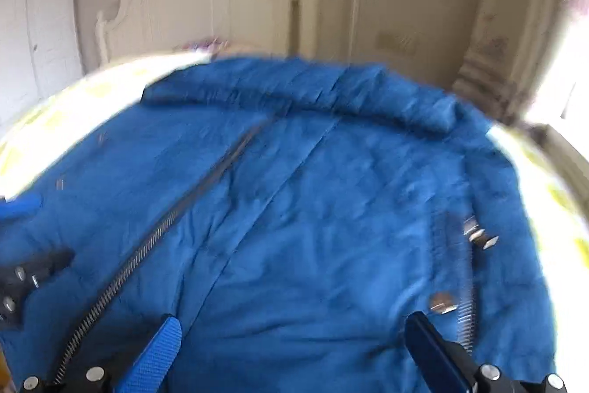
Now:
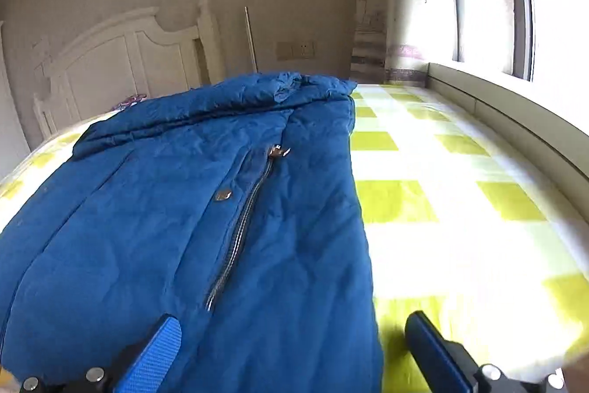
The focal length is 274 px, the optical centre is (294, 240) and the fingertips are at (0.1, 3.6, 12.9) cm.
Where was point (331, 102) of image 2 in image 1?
[504, 168]
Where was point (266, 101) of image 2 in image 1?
[436, 132]
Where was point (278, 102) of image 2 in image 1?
[445, 136]
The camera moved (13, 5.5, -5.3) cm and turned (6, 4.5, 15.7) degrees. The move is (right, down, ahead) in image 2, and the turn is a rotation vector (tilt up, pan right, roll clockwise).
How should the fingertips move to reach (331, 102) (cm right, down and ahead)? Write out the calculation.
In image 1: (504, 168)
Lens distortion: too large to triangulate
Estimated depth ≈ 29.6 cm
Right of the camera ≈ 4.5 cm
Down from the camera ≈ -16.5 cm
Offset = (right, down, depth) − fingertips = (4.5, -16.5, 29.6) − (0.1, 3.6, 12.9) = (4.4, -20.1, 16.7) cm
Between the fingers? no
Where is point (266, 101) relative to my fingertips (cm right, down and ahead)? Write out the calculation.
In image 1: (436, 132)
Lens distortion: too large to triangulate
Estimated depth ≈ 30.0 cm
Right of the camera ≈ -3.3 cm
Down from the camera ≈ -16.9 cm
Offset = (right, down, depth) − fingertips = (-3.3, -16.9, 30.0) − (0.1, 3.6, 12.9) = (-3.4, -20.5, 17.1) cm
Between the fingers? no
